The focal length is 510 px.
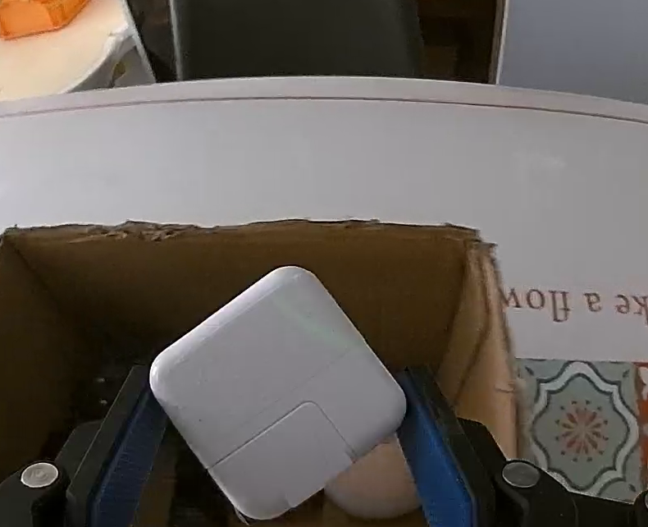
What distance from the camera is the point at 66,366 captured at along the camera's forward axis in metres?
0.273

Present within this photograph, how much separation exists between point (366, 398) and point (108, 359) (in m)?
0.262

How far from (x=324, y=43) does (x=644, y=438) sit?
2.279 ft

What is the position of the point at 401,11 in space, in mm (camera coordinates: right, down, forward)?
(127, -386, 709)

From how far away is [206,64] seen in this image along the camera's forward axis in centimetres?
77.8

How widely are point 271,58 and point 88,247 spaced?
63.8cm

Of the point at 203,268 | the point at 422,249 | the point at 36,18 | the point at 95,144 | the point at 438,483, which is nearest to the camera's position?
the point at 438,483

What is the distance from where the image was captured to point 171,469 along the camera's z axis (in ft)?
0.926

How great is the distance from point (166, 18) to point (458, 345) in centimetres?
113.6

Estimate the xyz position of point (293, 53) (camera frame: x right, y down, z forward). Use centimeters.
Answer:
(-4.5, -33.4, 76.0)

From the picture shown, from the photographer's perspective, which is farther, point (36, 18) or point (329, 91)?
point (36, 18)

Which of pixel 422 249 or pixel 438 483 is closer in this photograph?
pixel 438 483

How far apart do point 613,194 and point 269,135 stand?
32.1 cm

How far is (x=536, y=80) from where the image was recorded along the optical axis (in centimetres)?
91.9

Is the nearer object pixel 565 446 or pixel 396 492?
pixel 396 492

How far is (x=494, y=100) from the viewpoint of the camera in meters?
0.465

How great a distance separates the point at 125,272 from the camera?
23.1cm

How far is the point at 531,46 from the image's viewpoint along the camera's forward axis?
859 millimetres

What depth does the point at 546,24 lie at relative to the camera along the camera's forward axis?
0.811 metres

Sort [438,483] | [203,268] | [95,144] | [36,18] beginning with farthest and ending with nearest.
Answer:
[36,18]
[95,144]
[203,268]
[438,483]

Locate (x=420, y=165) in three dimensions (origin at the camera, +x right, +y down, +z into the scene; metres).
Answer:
(0.083, -0.083, 0.423)

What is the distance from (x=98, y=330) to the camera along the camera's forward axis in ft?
0.938

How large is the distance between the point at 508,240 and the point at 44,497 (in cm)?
36.4
